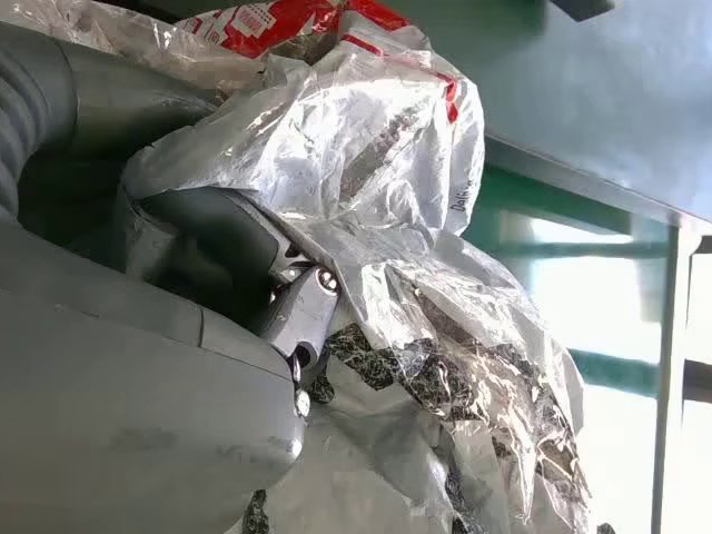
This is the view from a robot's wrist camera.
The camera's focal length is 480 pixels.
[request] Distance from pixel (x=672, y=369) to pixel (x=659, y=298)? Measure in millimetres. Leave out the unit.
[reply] 71
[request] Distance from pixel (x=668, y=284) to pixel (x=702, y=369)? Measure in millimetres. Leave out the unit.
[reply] 1719
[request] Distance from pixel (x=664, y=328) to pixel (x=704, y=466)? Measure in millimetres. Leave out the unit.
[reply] 1760
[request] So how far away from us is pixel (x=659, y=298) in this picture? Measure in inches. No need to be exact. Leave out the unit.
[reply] 17
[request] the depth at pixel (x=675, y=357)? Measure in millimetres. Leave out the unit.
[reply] 447
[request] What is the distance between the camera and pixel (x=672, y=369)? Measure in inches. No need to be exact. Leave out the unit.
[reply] 17
